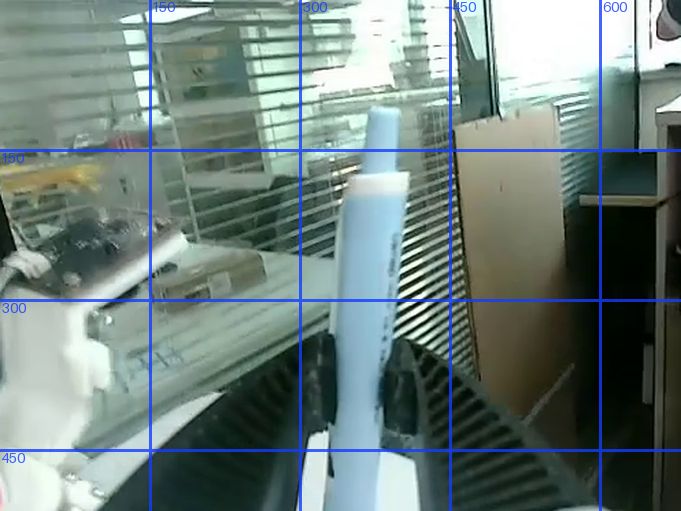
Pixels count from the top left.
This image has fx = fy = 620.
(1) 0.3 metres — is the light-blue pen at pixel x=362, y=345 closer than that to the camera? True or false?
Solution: true
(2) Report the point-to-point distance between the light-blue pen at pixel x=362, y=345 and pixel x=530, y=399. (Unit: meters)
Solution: around 1.43 metres
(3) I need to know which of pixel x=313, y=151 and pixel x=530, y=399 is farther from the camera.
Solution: pixel x=530, y=399
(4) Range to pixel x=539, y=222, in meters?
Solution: around 1.39 metres
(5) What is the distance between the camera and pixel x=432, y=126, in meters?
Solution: around 1.09 metres
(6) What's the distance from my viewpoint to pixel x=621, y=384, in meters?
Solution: around 1.88 metres
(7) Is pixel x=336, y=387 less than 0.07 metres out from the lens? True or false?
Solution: false
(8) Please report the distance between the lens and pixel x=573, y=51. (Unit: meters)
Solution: around 1.44 metres
